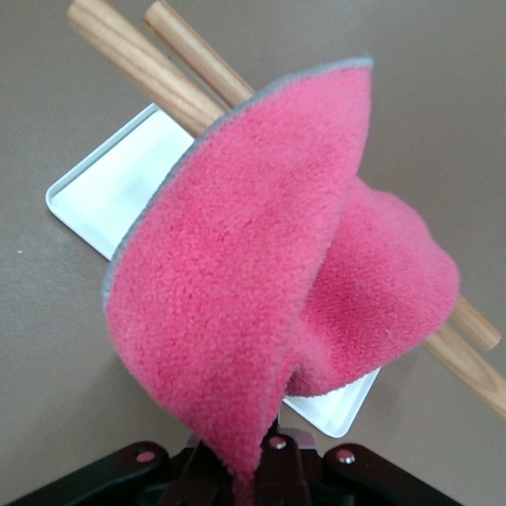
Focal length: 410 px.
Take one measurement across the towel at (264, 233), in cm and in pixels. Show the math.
True span: about 9.9 cm
Opposite edges: (189, 148), (381, 364)
Span in the image = sqrt((381 - 189)^2 + (364 - 148)^2) = 289 px
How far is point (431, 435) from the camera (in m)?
0.312
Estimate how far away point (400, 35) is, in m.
0.407
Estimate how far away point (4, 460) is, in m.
0.203
